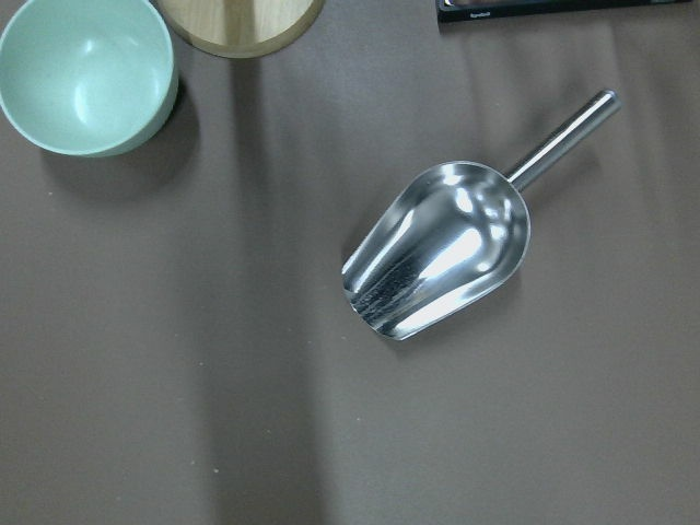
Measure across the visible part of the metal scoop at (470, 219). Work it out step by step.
Physical size ≈ 22.6 cm
Endpoints: (367, 322), (592, 98)
Apparent size = √((592 - 367)² + (322 - 98)²) = 317 px
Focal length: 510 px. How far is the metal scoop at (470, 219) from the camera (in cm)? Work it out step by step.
Distance from the camera = focal length · physical size / apparent size = 510 · 22.6 / 317 = 36.4 cm
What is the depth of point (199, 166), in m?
0.414
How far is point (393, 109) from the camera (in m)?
0.411
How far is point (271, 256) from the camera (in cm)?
40.5
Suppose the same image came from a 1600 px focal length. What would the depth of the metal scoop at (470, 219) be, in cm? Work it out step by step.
Distance from the camera = focal length · physical size / apparent size = 1600 · 22.6 / 317 = 114.1 cm
